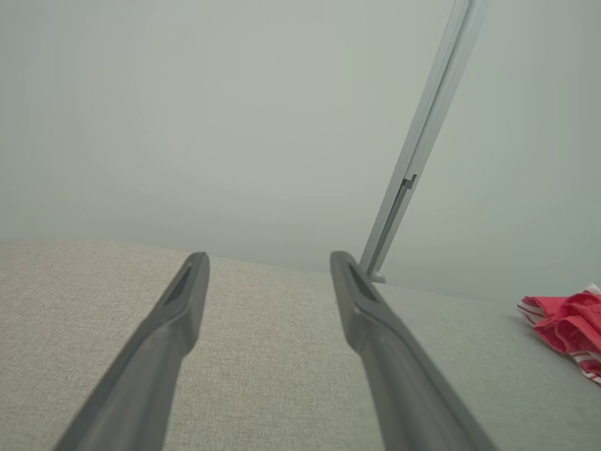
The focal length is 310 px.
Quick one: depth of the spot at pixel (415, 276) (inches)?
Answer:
33.5 inches.
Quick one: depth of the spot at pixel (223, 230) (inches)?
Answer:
28.0 inches.
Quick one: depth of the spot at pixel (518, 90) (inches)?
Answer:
25.9 inches.
